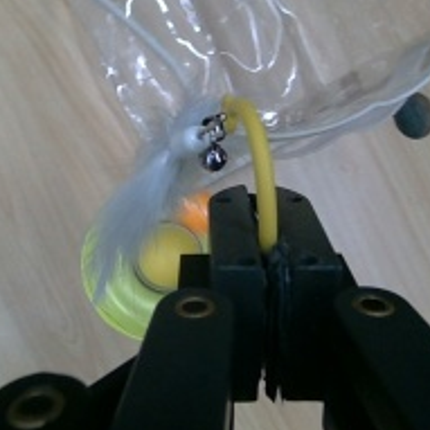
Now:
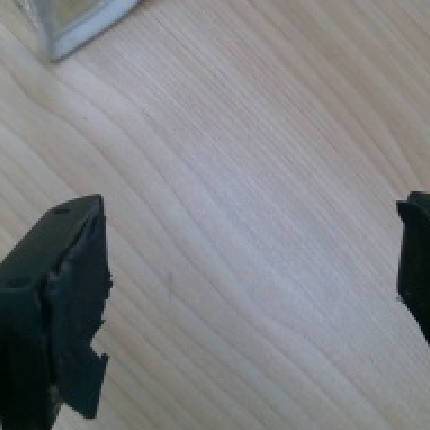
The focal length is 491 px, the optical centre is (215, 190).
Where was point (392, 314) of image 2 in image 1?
hidden
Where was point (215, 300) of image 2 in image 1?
hidden
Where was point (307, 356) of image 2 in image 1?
hidden
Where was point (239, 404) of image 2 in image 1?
hidden
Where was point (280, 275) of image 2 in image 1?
hidden
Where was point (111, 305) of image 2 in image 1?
hidden
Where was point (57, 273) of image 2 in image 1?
on the gripper
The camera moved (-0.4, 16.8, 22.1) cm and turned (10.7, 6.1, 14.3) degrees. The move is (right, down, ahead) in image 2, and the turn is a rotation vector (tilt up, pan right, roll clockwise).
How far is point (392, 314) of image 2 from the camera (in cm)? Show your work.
In image 1: hidden, so can't triangulate
Depth ≈ 21.4 cm
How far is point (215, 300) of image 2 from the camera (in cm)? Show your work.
In image 1: hidden, so can't triangulate
Depth ≈ 19.7 cm
